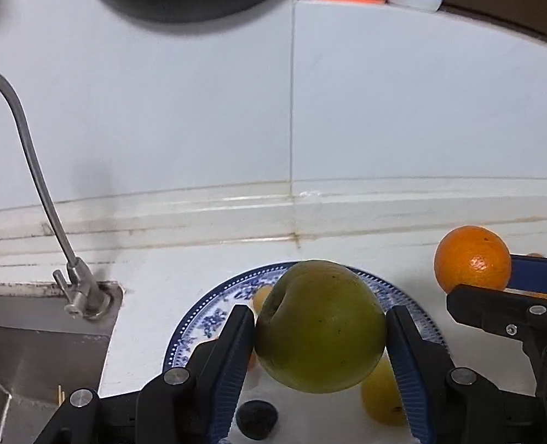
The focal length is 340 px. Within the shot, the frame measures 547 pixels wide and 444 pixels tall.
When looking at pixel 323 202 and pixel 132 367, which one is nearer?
pixel 132 367

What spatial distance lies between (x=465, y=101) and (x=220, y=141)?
0.852 feet

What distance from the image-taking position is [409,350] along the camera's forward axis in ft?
0.282

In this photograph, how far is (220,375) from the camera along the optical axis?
81 mm

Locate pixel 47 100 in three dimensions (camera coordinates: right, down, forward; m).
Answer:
(-0.241, -0.125, 0.278)

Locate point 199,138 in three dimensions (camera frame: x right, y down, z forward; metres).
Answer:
(-0.074, -0.081, 0.319)

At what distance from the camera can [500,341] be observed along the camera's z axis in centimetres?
23.6

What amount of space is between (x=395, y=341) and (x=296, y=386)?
0.036 m

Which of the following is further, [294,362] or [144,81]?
[144,81]

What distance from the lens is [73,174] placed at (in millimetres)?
329

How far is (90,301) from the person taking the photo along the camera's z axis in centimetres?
30.0

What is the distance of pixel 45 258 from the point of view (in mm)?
358

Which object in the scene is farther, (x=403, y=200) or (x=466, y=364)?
(x=403, y=200)

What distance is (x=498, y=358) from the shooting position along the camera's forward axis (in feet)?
0.730

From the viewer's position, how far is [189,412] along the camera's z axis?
70 millimetres

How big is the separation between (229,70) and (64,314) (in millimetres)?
301

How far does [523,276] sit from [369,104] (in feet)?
0.741

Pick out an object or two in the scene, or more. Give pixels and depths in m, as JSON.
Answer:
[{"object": "green pear", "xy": [321, 327], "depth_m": 0.097}]
